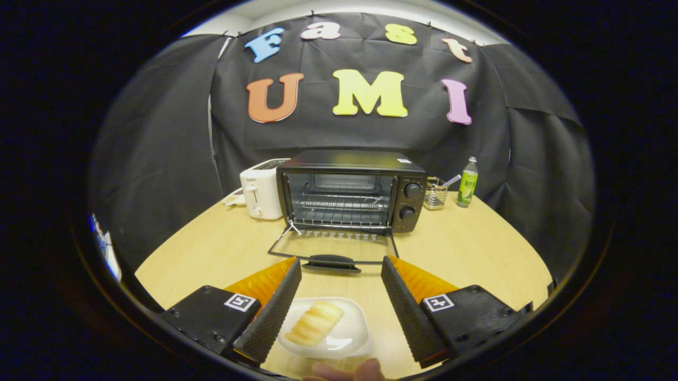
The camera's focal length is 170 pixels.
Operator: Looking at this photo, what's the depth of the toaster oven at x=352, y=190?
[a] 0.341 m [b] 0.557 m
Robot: b
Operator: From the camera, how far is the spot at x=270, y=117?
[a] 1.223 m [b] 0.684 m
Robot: b
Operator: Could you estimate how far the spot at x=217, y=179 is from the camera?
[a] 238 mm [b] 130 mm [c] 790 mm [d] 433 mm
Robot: c
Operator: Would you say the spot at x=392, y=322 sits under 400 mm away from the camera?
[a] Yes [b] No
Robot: a
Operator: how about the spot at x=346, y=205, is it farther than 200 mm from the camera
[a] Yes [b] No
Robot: a
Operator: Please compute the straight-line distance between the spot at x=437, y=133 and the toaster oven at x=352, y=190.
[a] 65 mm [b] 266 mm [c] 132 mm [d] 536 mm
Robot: d
